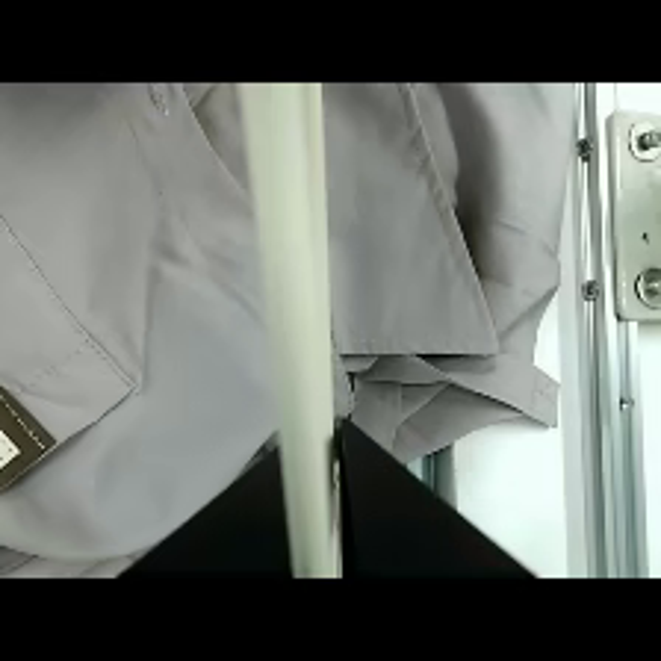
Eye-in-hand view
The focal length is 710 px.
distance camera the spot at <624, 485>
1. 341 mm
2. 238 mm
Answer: 1
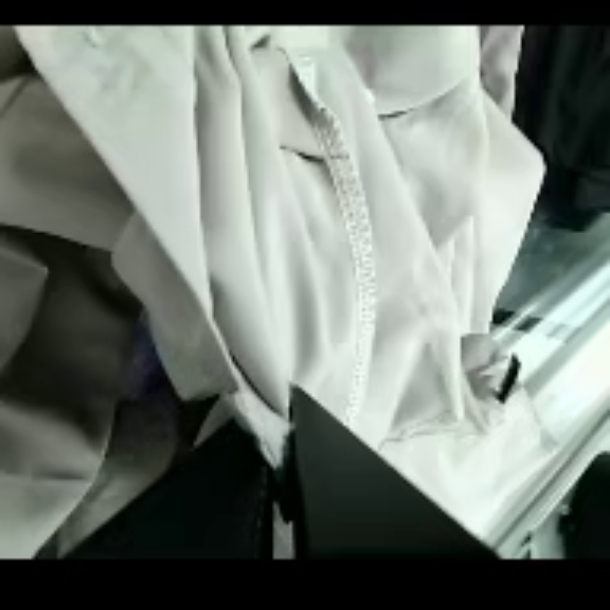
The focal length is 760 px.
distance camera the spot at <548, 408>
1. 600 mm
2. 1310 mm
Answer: 1
